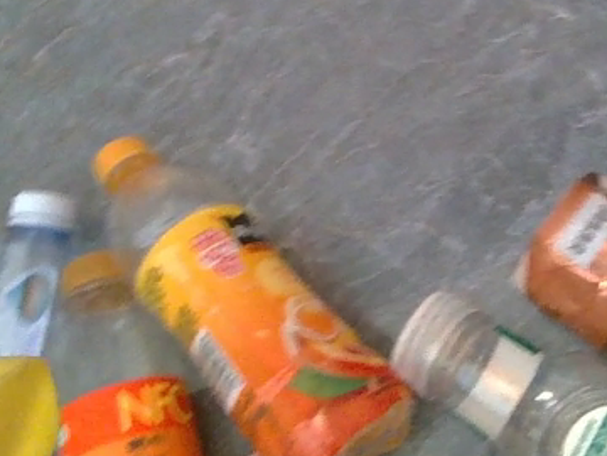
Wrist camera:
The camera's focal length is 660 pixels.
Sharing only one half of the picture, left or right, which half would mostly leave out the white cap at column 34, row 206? right
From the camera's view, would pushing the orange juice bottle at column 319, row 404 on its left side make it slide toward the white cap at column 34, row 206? no
